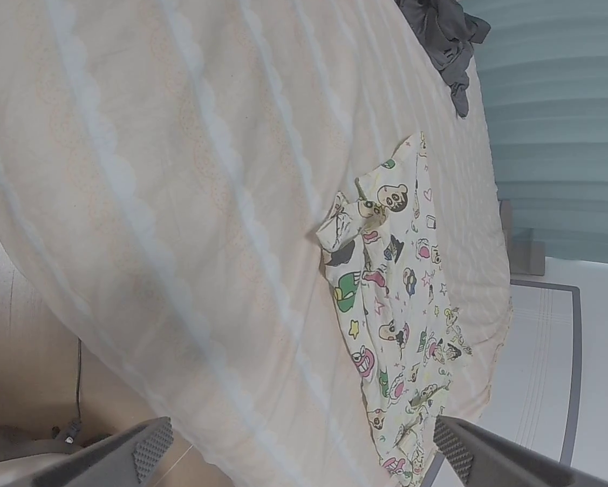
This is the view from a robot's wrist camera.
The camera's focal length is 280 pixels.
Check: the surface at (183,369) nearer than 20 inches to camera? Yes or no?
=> yes
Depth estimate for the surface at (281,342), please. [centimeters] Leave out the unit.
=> 23.7
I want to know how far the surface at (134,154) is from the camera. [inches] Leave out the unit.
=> 6.1
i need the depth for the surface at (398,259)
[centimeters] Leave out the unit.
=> 39.6
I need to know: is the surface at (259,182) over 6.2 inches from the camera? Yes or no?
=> yes
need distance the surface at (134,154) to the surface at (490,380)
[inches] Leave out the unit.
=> 39.1
